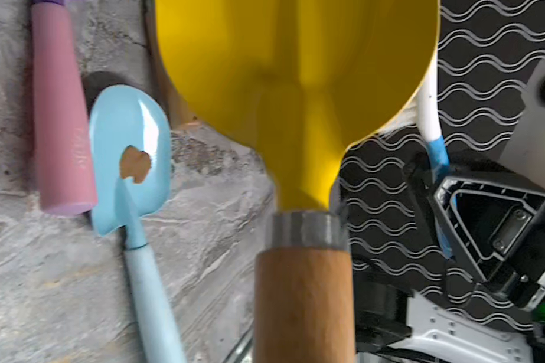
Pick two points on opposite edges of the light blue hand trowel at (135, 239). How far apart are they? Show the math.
True size ≈ 17.1 cm
Edges: (123, 85), (144, 351)
Apparent size = √((144 − 123)² + (351 − 85)²) = 267 px
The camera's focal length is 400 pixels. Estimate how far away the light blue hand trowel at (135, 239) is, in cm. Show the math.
Distance = focal length × true size / apparent size = 400 × 17.1 / 267 = 25.6 cm
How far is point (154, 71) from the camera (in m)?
0.299
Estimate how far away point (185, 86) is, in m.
0.098
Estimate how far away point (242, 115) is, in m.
0.102
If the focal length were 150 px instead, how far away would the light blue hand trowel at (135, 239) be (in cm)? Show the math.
Distance = focal length × true size / apparent size = 150 × 17.1 / 267 = 9.6 cm
